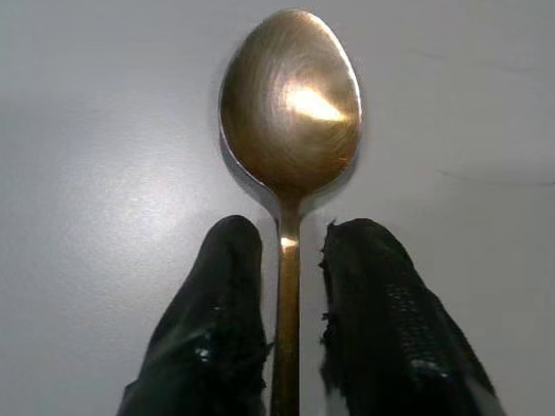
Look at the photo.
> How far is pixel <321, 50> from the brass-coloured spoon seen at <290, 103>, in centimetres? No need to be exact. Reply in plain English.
The estimated distance from the brass-coloured spoon seen at <290, 103> to pixel <321, 50> is 2 cm.
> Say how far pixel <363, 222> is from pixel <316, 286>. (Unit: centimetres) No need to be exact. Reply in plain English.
Pixel <316, 286> lies at a distance from pixel <363, 222> of about 2 cm.
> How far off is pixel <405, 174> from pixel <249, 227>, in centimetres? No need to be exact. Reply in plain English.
The distance from pixel <249, 227> to pixel <405, 174> is 5 cm.
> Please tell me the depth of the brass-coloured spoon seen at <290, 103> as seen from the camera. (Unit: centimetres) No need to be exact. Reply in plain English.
The camera depth at the brass-coloured spoon seen at <290, 103> is 11 cm.
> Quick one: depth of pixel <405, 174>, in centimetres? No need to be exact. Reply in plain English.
In this image, the depth of pixel <405, 174> is roughly 12 cm.
